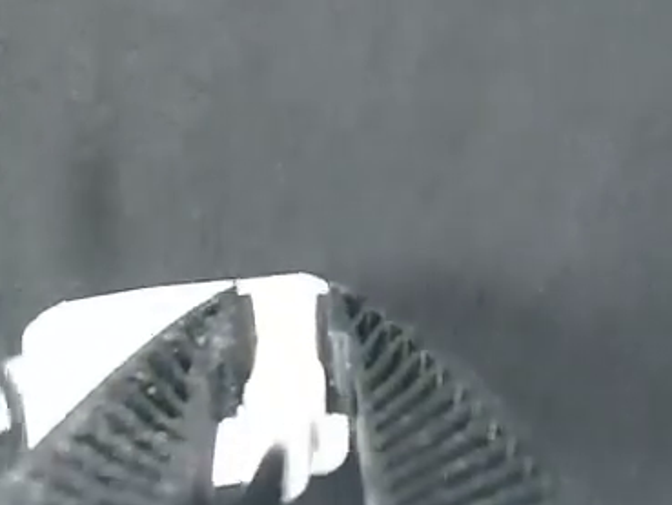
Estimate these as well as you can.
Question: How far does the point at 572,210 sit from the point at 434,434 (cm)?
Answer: 6.8 centimeters.

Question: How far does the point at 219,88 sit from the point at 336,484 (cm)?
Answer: 7.3 centimeters.

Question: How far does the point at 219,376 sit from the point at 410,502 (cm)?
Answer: 3.4 centimeters.

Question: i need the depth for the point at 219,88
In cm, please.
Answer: 14.5 centimeters.

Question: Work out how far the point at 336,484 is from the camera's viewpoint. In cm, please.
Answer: 14.8 centimeters.

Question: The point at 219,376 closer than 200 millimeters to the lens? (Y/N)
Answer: Y.

